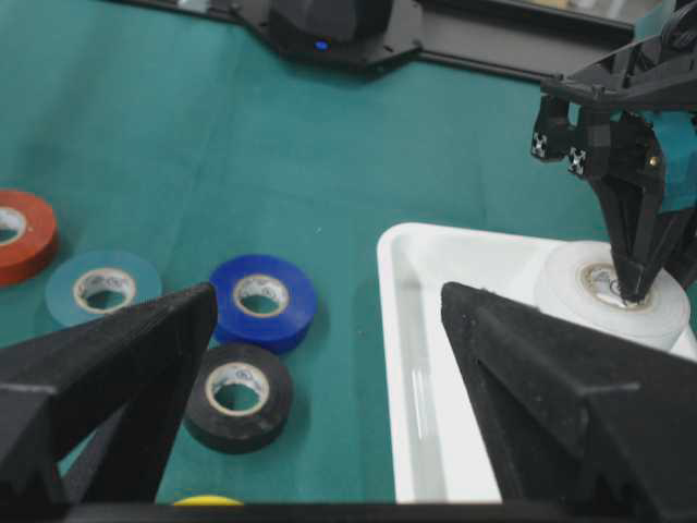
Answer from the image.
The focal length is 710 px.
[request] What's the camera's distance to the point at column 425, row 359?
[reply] I'd say 18.6 inches.
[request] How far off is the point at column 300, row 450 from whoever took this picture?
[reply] The camera is 16.1 inches from the point at column 300, row 450.
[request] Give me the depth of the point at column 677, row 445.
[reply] Estimated at 3.1 inches.
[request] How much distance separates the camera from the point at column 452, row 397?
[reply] That's 18.0 inches.
